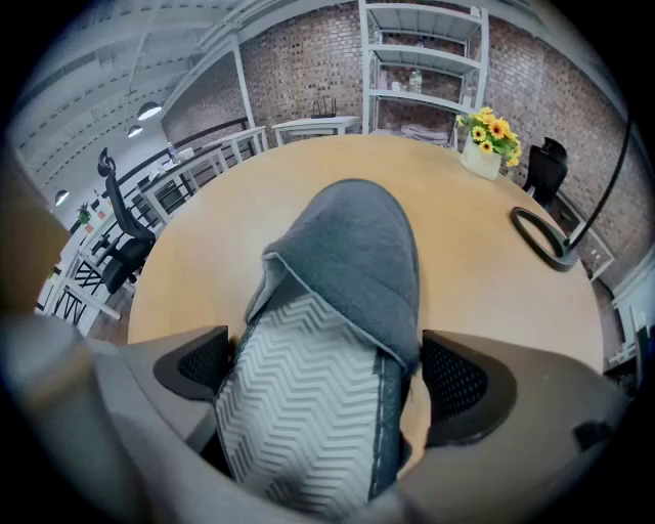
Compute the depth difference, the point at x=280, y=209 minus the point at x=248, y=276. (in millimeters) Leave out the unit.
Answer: 72
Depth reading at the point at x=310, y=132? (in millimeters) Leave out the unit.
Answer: 1344
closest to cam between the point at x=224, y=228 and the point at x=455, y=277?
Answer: point at x=455, y=277
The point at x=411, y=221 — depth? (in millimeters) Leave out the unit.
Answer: 187
